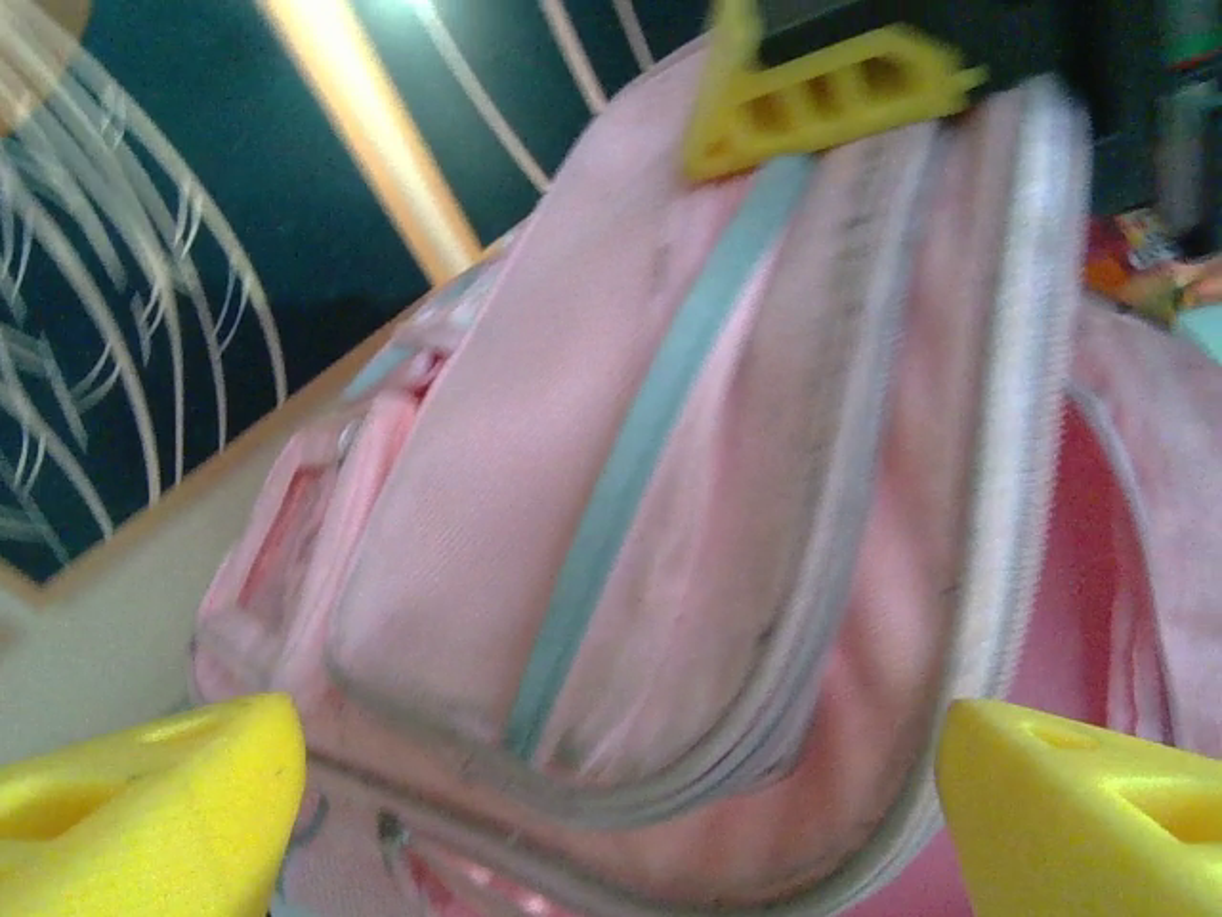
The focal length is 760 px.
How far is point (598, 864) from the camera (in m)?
0.141
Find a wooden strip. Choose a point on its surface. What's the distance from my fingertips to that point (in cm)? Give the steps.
Where the fingertips would meet: pixel (618, 737), depth ~ 9.4 cm
Wooden strip: pixel (371, 132), depth ~ 47.2 cm
Ahead = object depth - fingertip depth = 47.2 - 9.4 = 37.8 cm
Right of the fingertips ~ -15.0 cm
Down from the fingertips ~ -24.2 cm
Total distance = sqrt(ahead**2 + right**2 + down**2) = sqrt(37.8**2 + (-15.0)**2 + (-24.2)**2) = 47.3 cm
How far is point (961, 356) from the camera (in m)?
0.120
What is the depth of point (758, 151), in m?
0.157
